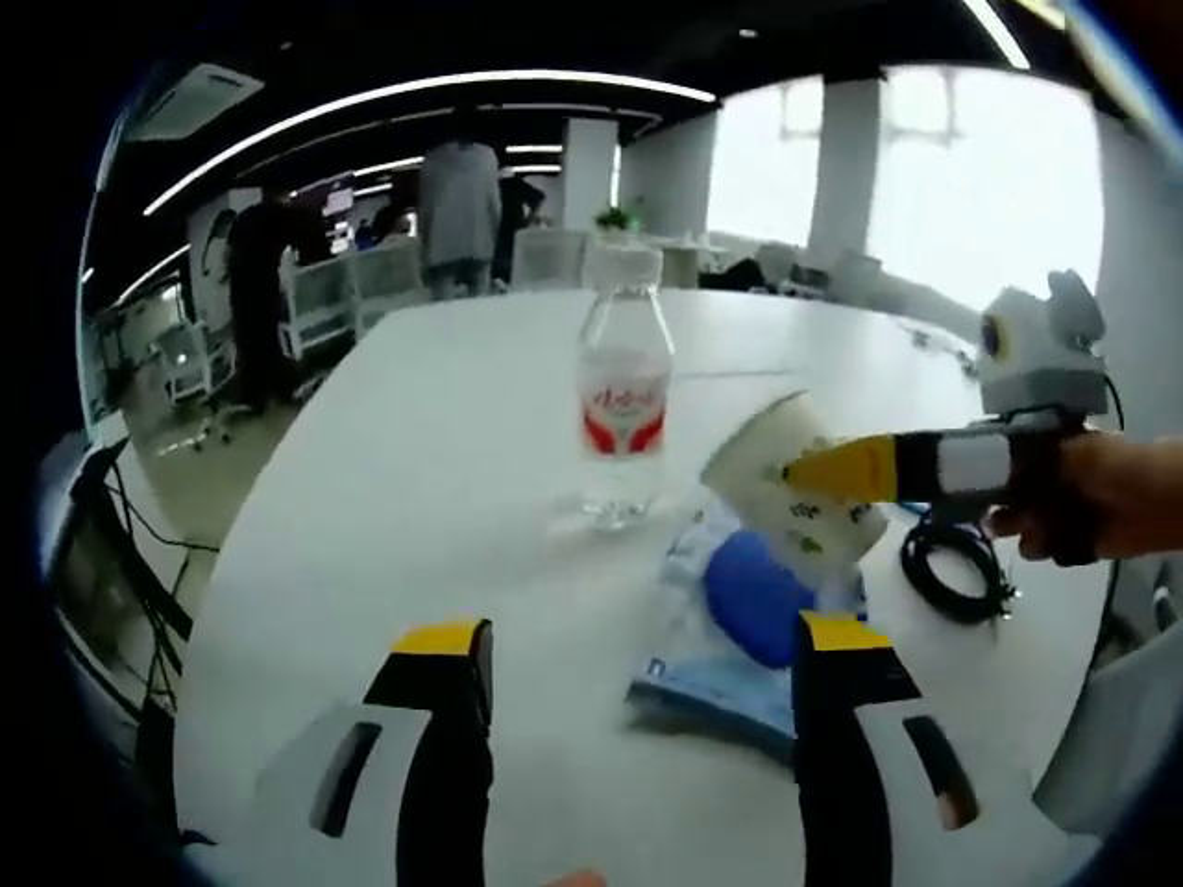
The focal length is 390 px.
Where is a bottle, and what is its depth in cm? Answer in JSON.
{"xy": [625, 350], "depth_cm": 19.9}
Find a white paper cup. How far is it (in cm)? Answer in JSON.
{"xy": [819, 534], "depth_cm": 16.2}
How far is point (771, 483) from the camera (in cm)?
16.9
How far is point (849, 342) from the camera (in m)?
0.776
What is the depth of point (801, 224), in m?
2.760
